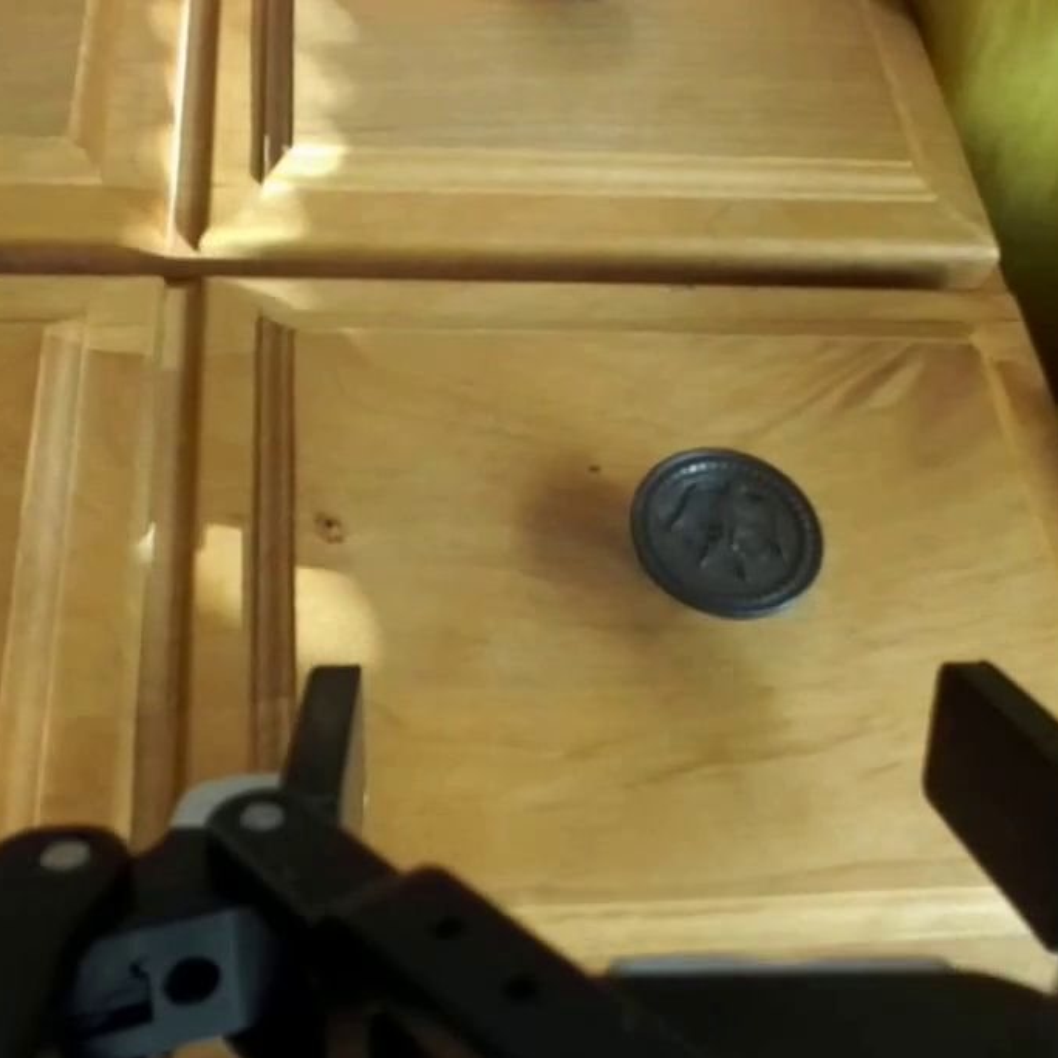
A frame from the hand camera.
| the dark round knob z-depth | 18.0 cm |
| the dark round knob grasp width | 3.1 cm |
